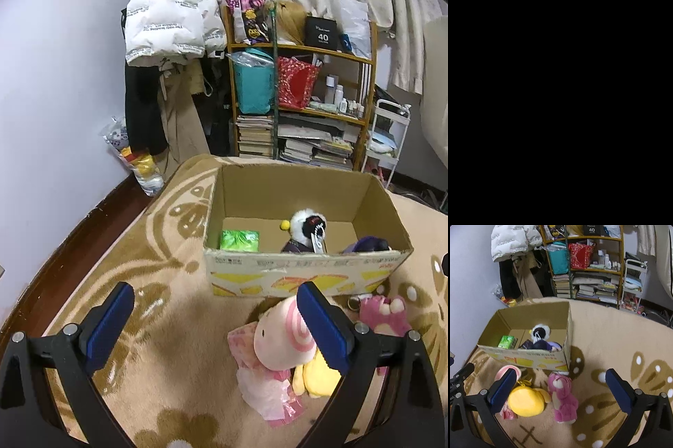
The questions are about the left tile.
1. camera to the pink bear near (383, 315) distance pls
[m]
0.186 m
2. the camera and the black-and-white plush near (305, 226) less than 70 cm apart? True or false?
true
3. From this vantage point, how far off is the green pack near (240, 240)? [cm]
28.7 cm
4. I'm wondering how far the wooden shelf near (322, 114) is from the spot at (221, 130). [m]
0.544 m
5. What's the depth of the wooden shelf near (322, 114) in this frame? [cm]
84.6 cm
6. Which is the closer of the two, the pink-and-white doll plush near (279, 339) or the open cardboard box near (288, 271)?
the pink-and-white doll plush
